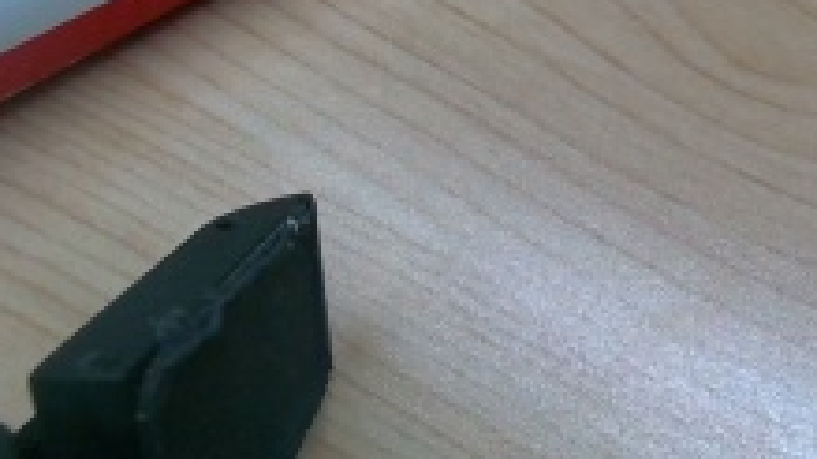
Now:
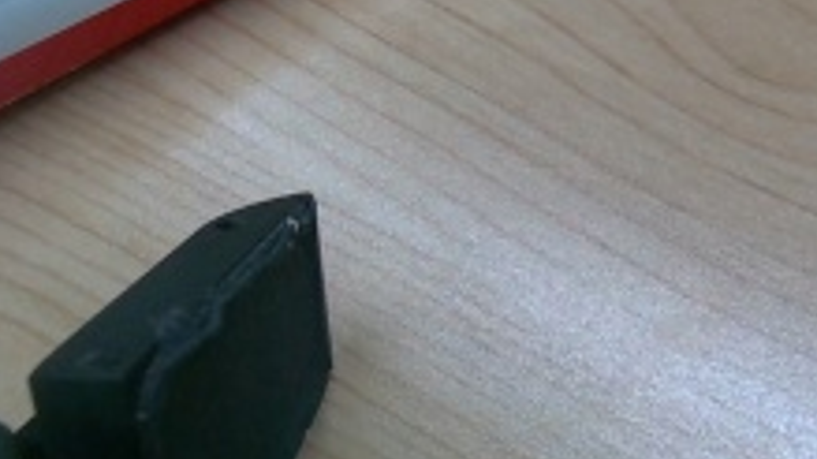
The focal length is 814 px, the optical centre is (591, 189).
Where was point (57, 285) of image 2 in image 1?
[57, 277]
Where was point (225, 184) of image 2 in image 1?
[222, 177]
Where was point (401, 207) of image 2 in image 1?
[397, 199]
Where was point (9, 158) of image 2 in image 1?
[7, 152]
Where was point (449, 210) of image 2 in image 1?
[446, 203]
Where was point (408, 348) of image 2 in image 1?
[405, 339]
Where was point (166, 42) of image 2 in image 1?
[163, 37]
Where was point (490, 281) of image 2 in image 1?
[486, 273]
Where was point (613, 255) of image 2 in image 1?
[609, 246]
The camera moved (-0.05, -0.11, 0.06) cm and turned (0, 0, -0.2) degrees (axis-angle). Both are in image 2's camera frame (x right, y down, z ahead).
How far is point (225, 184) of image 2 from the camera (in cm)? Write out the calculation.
Same point in image 1: (222, 177)
Lens distortion: small
With the camera's turn undone = (222, 177) rotated by (0, 0, 0.2) degrees = (222, 176)
Parallax in y = 176 - 184 = -8 px, too small to triangulate
Estimated depth ~ 11.4 cm
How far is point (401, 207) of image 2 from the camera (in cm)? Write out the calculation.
Same point in image 1: (397, 199)
Lens distortion: small
With the camera's turn undone = (397, 199) rotated by (0, 0, 0.2) degrees = (397, 198)
Parallax in y = 198 - 207 = -9 px, too small to triangulate
Estimated depth ~ 11.3 cm
